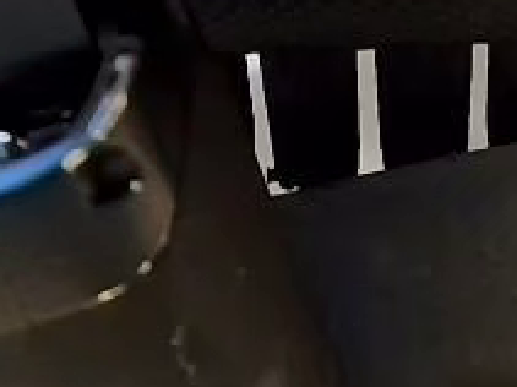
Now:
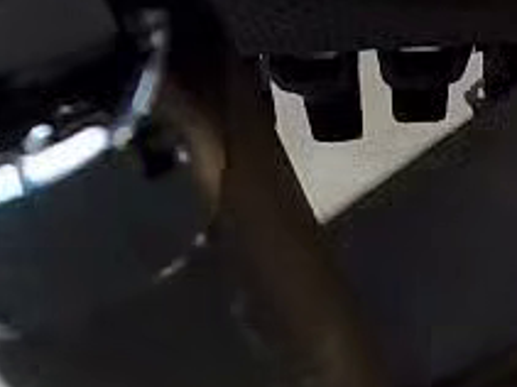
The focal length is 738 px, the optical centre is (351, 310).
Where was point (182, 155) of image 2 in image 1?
on the gripper
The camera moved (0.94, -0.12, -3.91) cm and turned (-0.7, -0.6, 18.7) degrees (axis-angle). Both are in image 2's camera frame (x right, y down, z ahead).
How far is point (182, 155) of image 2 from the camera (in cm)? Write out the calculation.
In image 1: it moves with the camera, so can't triangulate
Depth by eye ≈ 5.2 cm
